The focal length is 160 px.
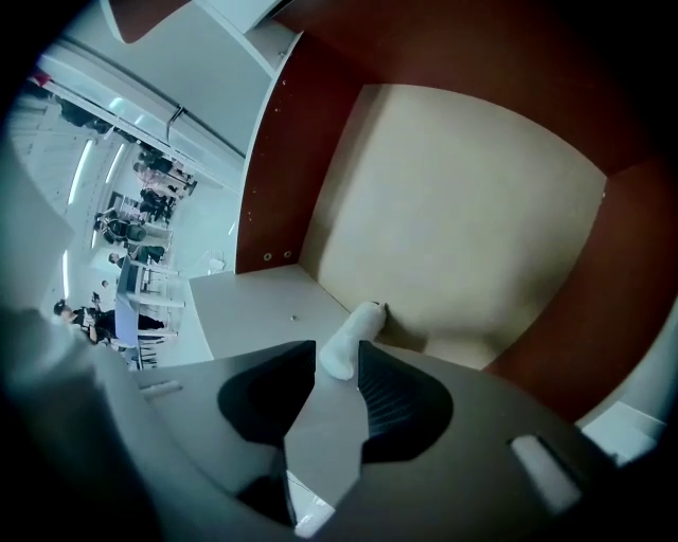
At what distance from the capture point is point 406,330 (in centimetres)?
15.1

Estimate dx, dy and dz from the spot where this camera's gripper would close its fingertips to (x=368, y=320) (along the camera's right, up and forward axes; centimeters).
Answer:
(3.4, -0.1, 4.1)

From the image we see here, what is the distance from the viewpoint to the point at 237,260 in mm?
170

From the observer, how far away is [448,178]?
0.352 feet

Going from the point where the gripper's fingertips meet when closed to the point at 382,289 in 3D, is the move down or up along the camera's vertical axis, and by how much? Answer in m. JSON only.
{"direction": "up", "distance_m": 0.027}

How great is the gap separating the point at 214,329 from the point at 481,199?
0.247 meters

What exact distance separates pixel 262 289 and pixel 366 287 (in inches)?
4.73

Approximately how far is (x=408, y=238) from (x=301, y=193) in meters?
0.129

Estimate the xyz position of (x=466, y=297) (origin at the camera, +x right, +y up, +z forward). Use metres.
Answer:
(0.107, -0.028, 0.113)

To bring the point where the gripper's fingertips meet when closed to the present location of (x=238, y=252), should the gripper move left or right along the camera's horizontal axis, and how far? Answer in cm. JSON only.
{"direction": "left", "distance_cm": 10.7}

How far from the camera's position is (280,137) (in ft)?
0.397

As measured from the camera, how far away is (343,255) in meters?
0.185

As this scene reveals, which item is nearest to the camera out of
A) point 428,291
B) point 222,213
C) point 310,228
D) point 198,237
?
point 428,291

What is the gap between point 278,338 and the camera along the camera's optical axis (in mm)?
140

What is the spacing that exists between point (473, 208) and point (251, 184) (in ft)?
0.635

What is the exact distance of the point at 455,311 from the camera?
0.120m

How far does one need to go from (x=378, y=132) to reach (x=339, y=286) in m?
0.177

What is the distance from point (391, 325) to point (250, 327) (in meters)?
0.142

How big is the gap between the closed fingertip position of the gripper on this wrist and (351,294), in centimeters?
8.6

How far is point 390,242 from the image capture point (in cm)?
14.9

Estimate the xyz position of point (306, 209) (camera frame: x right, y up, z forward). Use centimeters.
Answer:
(-4.2, 7.1, 19.5)

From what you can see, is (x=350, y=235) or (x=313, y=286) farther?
(x=313, y=286)

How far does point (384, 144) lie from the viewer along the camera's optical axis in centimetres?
13.3

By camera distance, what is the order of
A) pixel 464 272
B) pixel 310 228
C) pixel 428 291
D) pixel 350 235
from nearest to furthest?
pixel 464 272, pixel 428 291, pixel 350 235, pixel 310 228

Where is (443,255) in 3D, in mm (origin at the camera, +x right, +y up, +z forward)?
(87, 7, 121)

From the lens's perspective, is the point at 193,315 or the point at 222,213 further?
the point at 222,213

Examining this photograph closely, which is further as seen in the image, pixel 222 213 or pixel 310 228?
pixel 222 213
